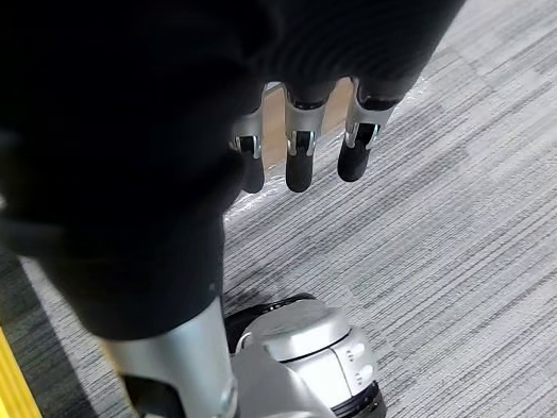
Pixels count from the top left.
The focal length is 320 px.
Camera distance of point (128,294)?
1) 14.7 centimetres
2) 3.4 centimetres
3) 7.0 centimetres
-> 3)
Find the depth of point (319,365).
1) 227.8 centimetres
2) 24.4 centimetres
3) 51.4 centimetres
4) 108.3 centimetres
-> 2)
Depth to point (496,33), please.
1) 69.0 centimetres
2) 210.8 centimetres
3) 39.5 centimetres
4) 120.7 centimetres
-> 1)
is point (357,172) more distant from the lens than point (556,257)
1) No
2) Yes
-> 1)
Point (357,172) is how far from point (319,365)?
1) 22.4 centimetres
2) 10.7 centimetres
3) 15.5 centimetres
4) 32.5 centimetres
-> 3)
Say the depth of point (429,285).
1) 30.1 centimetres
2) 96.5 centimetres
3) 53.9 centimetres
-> 3)
